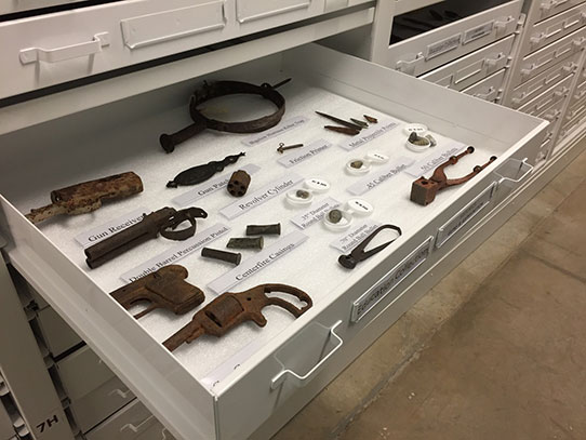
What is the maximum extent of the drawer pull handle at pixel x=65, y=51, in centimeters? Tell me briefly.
Estimated 10.9 cm.
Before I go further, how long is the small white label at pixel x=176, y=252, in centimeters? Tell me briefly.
Looks like 15.6 cm.
